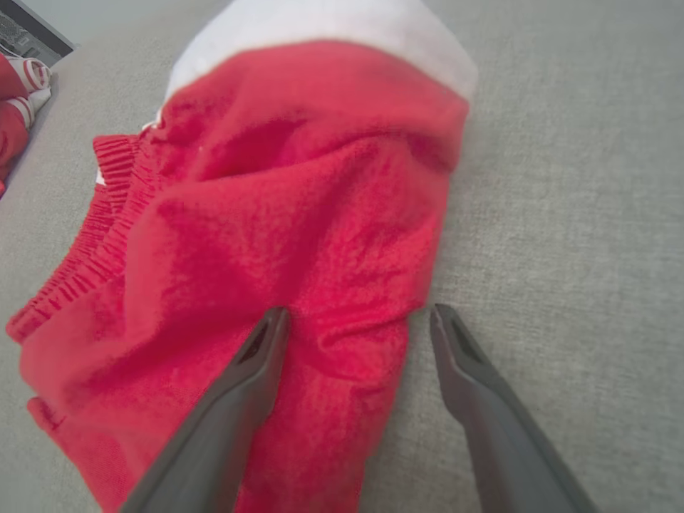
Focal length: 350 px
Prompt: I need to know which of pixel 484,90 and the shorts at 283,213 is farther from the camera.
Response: Between the shorts at 283,213 and pixel 484,90, the one that lies farther from the camera is pixel 484,90.

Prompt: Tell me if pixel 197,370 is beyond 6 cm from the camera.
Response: yes

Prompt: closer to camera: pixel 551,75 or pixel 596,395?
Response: Looking at pixel 551,75 and pixel 596,395, the camera sits closer to pixel 596,395.

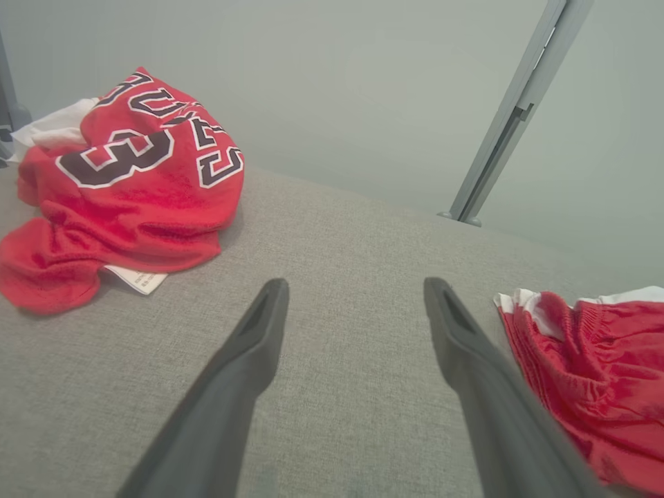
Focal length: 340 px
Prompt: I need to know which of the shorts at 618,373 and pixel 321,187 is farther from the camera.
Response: Between pixel 321,187 and the shorts at 618,373, the one that lies farther from the camera is pixel 321,187.

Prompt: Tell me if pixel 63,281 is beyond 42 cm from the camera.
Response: no

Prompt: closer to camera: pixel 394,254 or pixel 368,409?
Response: Looking at pixel 394,254 and pixel 368,409, the camera sits closer to pixel 368,409.

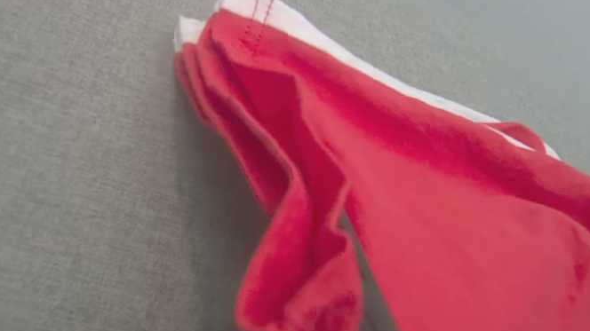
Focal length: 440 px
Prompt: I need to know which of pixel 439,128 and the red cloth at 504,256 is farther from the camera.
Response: Between the red cloth at 504,256 and pixel 439,128, the one that lies farther from the camera is pixel 439,128.

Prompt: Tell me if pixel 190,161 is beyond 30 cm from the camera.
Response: no

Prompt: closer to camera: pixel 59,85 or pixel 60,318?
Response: Looking at pixel 59,85 and pixel 60,318, the camera sits closer to pixel 60,318.

